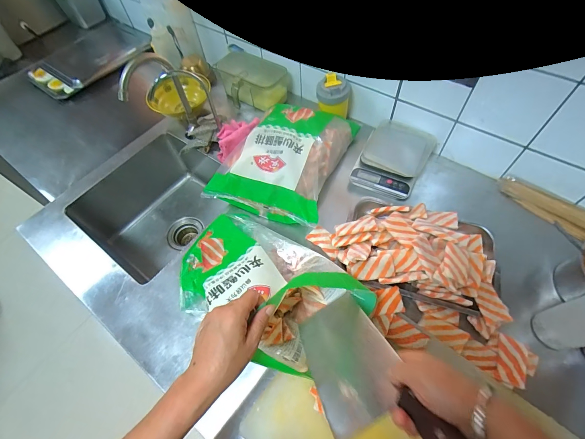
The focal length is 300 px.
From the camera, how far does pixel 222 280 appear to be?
0.50 m

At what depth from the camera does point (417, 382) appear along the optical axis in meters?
0.28

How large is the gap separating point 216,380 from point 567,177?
30.01 inches

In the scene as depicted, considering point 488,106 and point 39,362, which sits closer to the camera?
point 488,106

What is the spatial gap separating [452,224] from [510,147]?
0.762ft

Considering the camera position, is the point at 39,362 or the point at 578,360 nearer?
the point at 578,360

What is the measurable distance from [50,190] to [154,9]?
0.74m

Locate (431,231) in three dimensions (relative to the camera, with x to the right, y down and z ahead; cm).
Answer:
(26.3, 2.3, 56.1)

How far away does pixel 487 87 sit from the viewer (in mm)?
592

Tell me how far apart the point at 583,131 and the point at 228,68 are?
0.85 m

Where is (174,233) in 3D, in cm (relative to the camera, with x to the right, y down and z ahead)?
(-36.3, 4.3, 90.8)

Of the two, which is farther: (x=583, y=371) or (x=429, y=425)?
(x=583, y=371)

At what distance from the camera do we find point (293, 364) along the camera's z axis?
0.50 meters

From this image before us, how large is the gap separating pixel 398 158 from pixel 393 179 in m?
0.15

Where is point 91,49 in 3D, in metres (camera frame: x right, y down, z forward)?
(-0.854, -0.721, 1.253)

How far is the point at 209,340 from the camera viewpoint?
13.25 inches

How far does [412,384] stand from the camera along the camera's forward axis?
287 mm

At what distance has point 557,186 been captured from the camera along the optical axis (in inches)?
25.07

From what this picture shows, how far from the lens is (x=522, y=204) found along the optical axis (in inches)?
26.45

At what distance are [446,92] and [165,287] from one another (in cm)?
74.0

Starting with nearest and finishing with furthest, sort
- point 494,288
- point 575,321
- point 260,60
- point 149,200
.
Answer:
point 575,321
point 494,288
point 260,60
point 149,200

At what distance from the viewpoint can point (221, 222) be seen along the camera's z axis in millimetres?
606

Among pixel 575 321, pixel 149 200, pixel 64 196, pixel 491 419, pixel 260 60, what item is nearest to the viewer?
pixel 491 419
